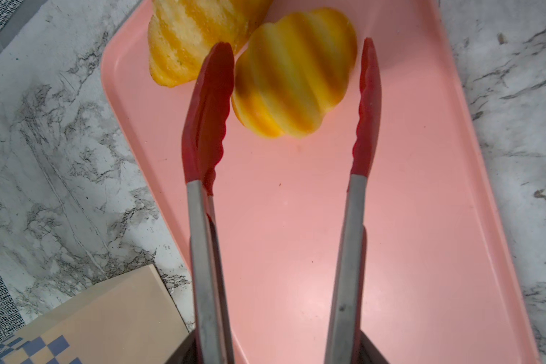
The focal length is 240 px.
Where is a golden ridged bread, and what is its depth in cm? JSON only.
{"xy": [192, 21], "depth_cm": 15.6}
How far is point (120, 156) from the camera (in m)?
0.28
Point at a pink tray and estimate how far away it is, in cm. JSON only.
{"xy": [446, 324], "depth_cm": 18.9}
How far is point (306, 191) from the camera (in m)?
0.20
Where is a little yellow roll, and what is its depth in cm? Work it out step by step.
Position in the image: (294, 67)
Endpoints: (241, 54), (346, 88)
Size in the image = sqrt((346 - 241)^2 + (88 - 54)^2) = 110 px
Physical size: about 6.5 cm
Depth = focal length * physical size / size in the image = 240 * 6.5 / 110 = 14.2 cm
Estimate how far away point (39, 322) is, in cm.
25.2
